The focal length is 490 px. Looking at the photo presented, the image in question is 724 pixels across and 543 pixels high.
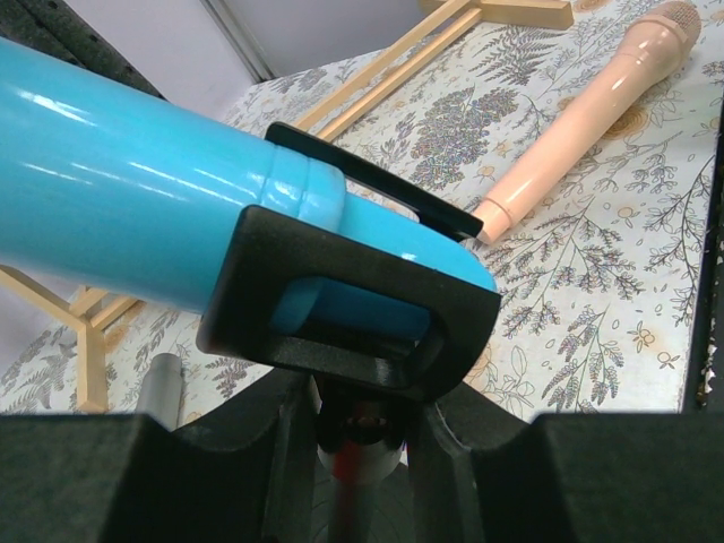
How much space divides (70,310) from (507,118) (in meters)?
0.488

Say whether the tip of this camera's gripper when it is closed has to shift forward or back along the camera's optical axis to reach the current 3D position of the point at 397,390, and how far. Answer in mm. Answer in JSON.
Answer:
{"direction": "back", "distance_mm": 62}

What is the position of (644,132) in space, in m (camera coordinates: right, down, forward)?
(0.206, -0.101, 0.348)

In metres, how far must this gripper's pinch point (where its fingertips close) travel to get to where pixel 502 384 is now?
0.159

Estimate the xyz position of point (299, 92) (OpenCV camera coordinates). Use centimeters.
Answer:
(-9.4, -26.9, 73.3)

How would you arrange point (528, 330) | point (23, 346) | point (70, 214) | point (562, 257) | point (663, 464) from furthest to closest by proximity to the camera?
point (23, 346)
point (562, 257)
point (528, 330)
point (70, 214)
point (663, 464)

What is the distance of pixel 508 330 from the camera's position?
0.980 ft

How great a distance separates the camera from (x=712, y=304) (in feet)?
0.814

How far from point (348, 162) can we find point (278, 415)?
0.153ft

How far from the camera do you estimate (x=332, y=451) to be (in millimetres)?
111

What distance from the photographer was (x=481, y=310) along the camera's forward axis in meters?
0.079

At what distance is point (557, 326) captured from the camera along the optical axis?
0.935ft

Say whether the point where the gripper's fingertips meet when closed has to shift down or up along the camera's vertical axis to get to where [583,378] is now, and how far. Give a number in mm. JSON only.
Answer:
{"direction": "down", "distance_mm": 37}

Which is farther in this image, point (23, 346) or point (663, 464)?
point (23, 346)

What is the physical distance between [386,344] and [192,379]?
0.371 metres

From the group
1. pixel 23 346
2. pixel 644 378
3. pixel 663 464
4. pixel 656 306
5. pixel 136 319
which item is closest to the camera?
pixel 663 464

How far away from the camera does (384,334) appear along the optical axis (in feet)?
0.286

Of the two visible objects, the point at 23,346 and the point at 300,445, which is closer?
the point at 300,445

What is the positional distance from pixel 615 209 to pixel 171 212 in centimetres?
31.7

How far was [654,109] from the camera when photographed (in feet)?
1.174

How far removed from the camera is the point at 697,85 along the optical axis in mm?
352

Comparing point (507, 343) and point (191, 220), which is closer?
point (191, 220)

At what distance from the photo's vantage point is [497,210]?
336 millimetres

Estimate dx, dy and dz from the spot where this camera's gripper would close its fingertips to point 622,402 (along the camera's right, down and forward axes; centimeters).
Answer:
(13.0, 4.6, 9.1)

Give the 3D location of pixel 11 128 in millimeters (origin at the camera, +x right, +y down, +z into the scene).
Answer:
(-46, -19, 65)

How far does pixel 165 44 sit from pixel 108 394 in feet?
1.881
